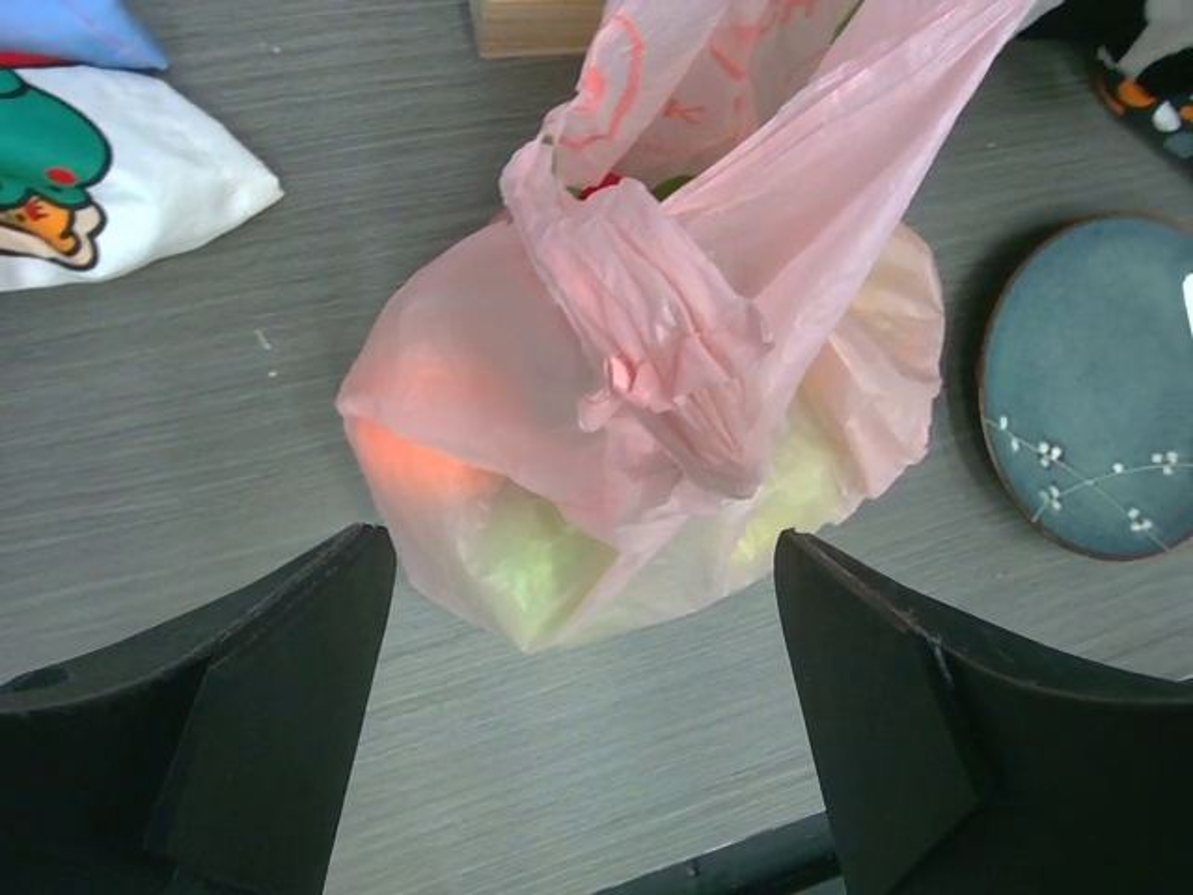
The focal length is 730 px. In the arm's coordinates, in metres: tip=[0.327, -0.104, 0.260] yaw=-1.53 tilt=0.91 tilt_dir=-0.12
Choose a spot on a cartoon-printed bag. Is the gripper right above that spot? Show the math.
Cartoon-printed bag: pixel (122, 178)
Where the gripper would land: (504, 501)
Gap right in the picture ≈ -0.163 m
Gap up in the picture ≈ 0.138 m
Picture right, in the arm's axes = (cos(yaw), sin(yaw)) = (cos(-1.53), sin(-1.53)) = (0.041, -0.999)
Picture up, in the arm's axes = (-sin(yaw), cos(yaw)) = (0.999, 0.041)
Move = gap right × picture right + gap up × picture up = -0.163 × (0.041, -0.999) + 0.138 × (0.999, 0.041) = (0.131, 0.168) m
New position = tip + move = (0.327, -0.104) + (0.131, 0.168) = (0.458, 0.064) m
Length of the move = √(0.131² + 0.168²) = 0.213 m
Lined up (within 0.02 m)? 0.213 ≥ 0.02, so no
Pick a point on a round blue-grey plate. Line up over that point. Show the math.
Round blue-grey plate: pixel (1087, 355)
Where the gripper would land: (504, 501)
Gap right in the picture ≈ 0.369 m
Gap up in the picture ≈ 0.085 m
Picture right, in the arm's axes = (cos(yaw), sin(yaw)) = (cos(-1.53), sin(-1.53)) = (0.041, -0.999)
Picture up, in the arm's axes = (-sin(yaw), cos(yaw)) = (0.999, 0.041)
Move = gap right × picture right + gap up × picture up = 0.369 × (0.041, -0.999) + 0.085 × (0.999, 0.041) = (0.100, -0.365) m
New position = tip + move = (0.327, -0.104) + (0.100, -0.365) = (0.427, -0.469) m
Length of the move = √(0.100² + (-0.365)²) = 0.378 m
Lined up before the move (within 0.02 m)? 0.378 ≥ 0.02, so no
